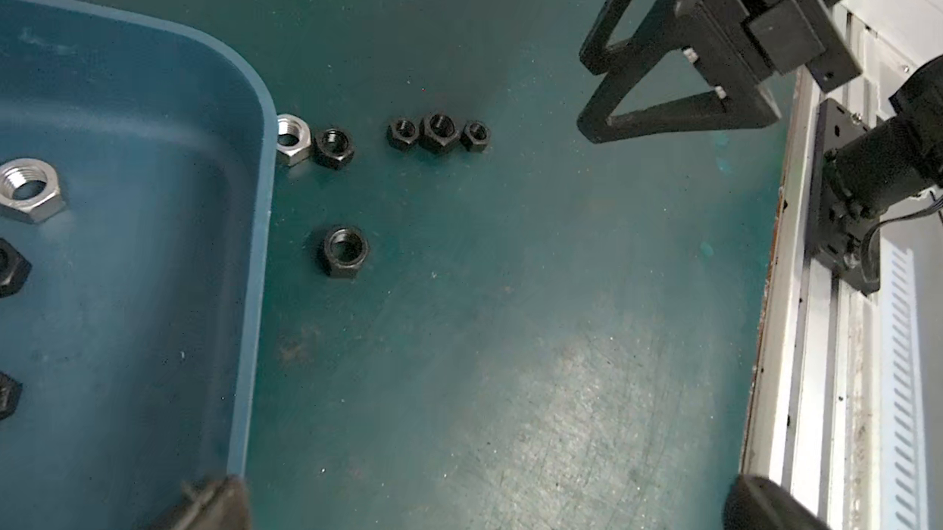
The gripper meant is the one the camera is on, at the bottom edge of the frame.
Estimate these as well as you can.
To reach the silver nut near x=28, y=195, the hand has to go left.
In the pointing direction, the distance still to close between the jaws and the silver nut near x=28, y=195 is 14.3 cm.
